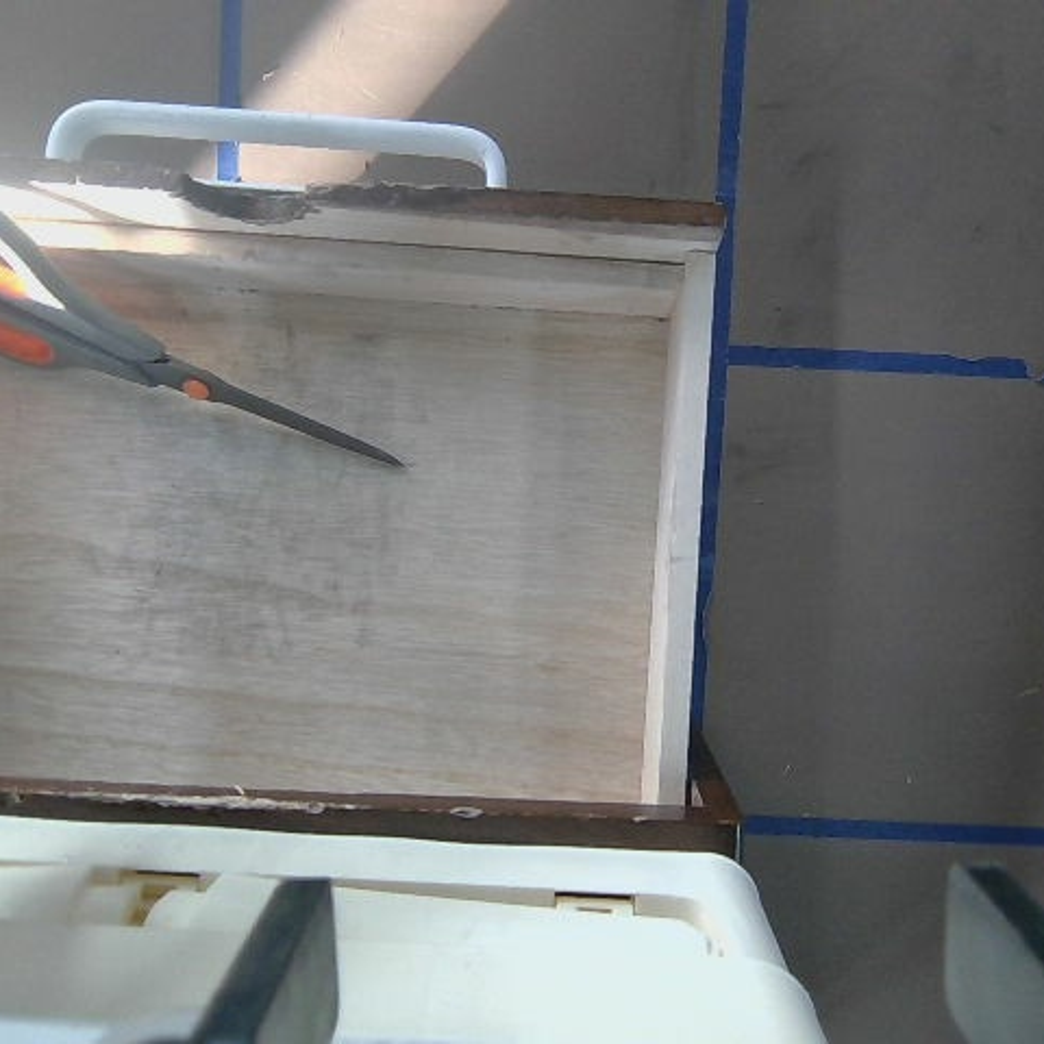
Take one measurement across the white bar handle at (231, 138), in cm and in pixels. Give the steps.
Physical span ≈ 15.9 cm
Opposite edges: (54, 127), (503, 155)
Span in the image = √((503 - 54)² + (155 - 127)²) = 450 px
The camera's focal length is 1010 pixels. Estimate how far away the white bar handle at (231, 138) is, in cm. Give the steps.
Distance from the camera = focal length × physical span / span in the image = 1010 × 15.9 / 450 = 35.7 cm
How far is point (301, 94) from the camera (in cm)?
48.2
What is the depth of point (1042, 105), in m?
0.482
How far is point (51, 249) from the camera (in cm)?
36.1
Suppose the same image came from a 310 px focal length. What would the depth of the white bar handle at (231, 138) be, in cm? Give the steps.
Distance from the camera = focal length × physical span / span in the image = 310 × 15.9 / 450 = 11.0 cm
